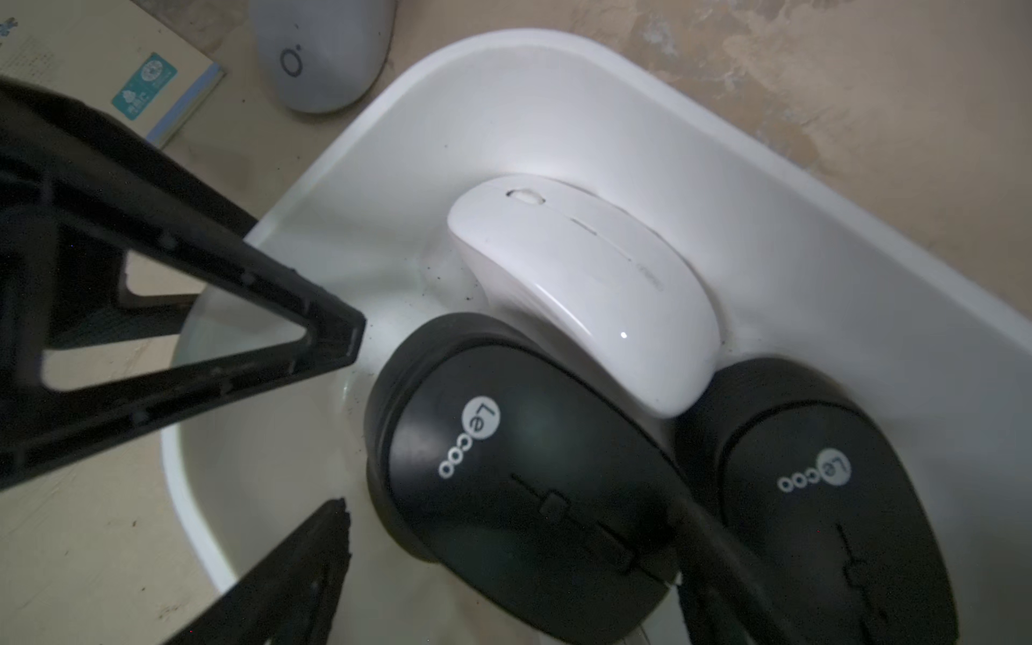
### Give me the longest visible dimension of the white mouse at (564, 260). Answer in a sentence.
In the real world, the longest dimension of the white mouse at (564, 260) is about 10 centimetres.

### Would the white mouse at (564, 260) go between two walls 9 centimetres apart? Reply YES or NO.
YES

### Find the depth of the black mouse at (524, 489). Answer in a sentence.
The estimated depth of the black mouse at (524, 489) from the camera is 9 centimetres.

